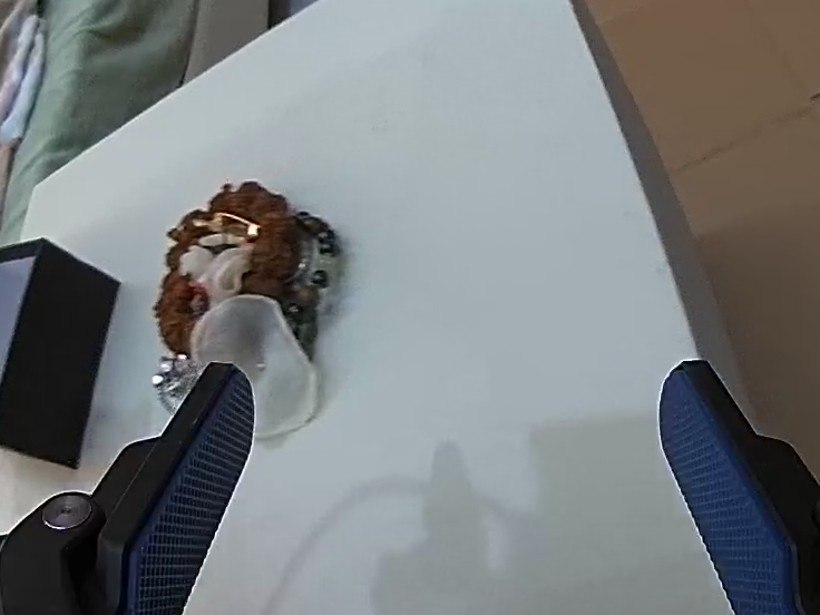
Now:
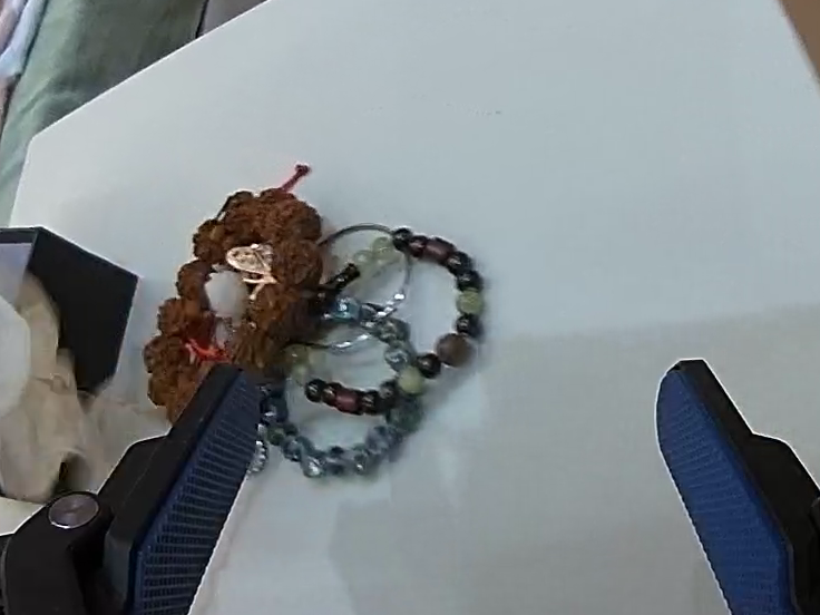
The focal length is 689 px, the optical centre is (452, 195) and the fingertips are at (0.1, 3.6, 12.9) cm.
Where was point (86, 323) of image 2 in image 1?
[79, 320]
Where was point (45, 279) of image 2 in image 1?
[44, 290]
